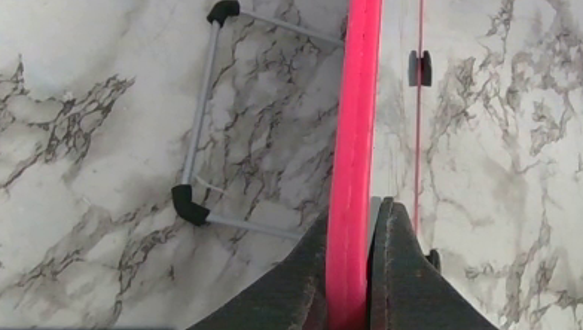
Operator: Please report how much more distance separates the camera from pixel (168, 150) than from pixel (33, 306). Roughly is fine.
Robot: Just about 61mm.
Operator: Please report how much more distance separates the camera from pixel (304, 72) than from pixel (20, 69). Roughly is fine.
Robot: Just about 93mm.
Operator: Please report how much more distance separates the camera from pixel (244, 30) than from pixel (21, 277). Roughly is fine.
Robot: Just about 119mm.
Operator: Checking: how far is pixel (327, 8) from my camera right now? Roughly is fine.
Robot: Its depth is about 486mm.
Operator: Estimate how far pixel (304, 72) lies from pixel (244, 30) in the physical scene. Roughly is fine.
Robot: approx 49mm
Operator: Calculate the distance from pixel (168, 150) to pixel (327, 8). Roughly is fine.
Robot: About 182mm, straight-line.
Operator: Give an estimate of the distance between pixel (21, 277) and pixel (33, 306). Roughly is fine.
Robot: 15mm
